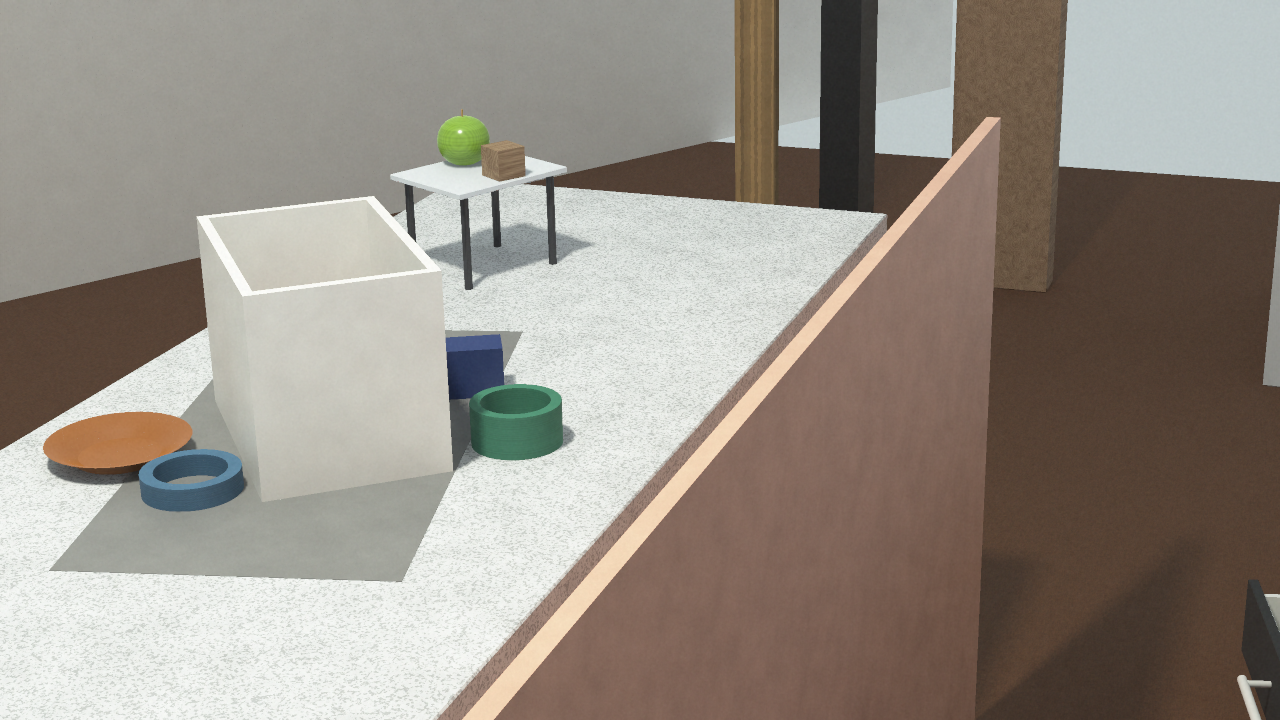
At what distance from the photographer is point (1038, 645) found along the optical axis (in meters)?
3.466

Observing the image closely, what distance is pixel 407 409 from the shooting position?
6.721 ft

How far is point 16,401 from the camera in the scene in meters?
4.656

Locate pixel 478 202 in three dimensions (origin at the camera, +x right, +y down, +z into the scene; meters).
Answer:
(-0.246, -0.240, 3.044)

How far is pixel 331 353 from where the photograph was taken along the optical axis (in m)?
2.000

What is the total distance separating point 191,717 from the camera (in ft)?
5.355

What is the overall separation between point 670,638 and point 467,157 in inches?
46.25

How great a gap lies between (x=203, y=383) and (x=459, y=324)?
1.123 feet

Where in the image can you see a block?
(473,364)

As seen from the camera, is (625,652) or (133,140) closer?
(625,652)

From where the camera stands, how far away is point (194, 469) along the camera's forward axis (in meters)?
2.089

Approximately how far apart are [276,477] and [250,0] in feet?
12.431

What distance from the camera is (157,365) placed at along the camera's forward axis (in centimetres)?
240.6

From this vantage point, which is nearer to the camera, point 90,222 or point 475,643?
point 475,643

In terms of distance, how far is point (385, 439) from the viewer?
2051 mm

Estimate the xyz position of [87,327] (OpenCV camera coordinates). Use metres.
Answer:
(-1.418, -0.083, 5.135)

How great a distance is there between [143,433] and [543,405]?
43.9cm

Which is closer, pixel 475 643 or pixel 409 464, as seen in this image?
pixel 475 643
